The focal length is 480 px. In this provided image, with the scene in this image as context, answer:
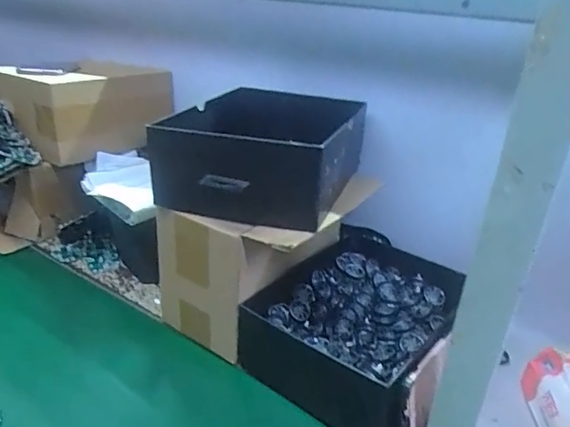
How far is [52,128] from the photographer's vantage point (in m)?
0.687

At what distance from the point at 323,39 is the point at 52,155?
0.454 meters

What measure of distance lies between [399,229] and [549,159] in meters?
0.578

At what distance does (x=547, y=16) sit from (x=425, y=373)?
31.1cm

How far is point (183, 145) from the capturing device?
18.84 inches

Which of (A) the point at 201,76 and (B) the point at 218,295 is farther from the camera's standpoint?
(A) the point at 201,76

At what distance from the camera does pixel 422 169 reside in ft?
2.642

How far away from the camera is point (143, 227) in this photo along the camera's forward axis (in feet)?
2.256

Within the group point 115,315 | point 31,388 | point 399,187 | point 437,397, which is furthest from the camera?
point 399,187

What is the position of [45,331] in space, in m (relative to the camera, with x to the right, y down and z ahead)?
(-0.284, 0.141, 0.566)

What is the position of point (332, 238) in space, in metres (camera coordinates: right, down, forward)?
(0.065, 0.035, 0.657)

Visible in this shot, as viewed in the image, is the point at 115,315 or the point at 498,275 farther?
the point at 115,315

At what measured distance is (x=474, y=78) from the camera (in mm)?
699

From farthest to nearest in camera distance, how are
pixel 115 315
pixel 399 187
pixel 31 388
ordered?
pixel 399 187 → pixel 115 315 → pixel 31 388

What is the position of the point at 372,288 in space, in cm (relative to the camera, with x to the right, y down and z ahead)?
(11.1, 9.5, 59.8)

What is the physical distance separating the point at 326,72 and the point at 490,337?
602 mm

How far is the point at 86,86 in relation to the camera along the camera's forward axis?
69.9 cm

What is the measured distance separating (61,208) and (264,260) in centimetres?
38.1

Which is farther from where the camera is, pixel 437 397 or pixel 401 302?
pixel 401 302

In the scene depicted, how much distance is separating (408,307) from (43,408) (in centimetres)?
41.4

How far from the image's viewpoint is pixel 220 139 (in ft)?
1.499

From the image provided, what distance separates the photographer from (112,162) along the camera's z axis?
29.26 inches

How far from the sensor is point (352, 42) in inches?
29.10
